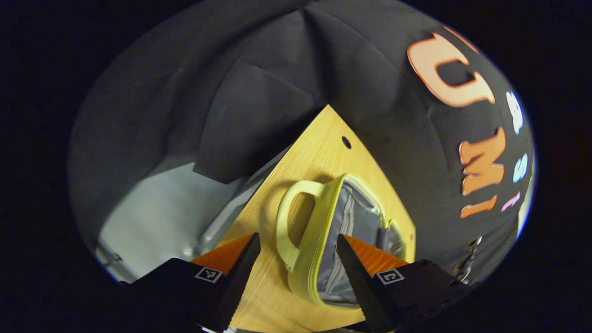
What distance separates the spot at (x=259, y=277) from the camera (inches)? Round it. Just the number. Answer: 6
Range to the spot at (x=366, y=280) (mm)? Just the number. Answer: 62
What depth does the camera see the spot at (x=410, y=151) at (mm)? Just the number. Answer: 539
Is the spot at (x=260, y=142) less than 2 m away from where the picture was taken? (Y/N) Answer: Y.
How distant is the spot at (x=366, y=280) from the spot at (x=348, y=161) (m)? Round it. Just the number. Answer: 0.44
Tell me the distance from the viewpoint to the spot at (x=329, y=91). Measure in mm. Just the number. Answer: 520
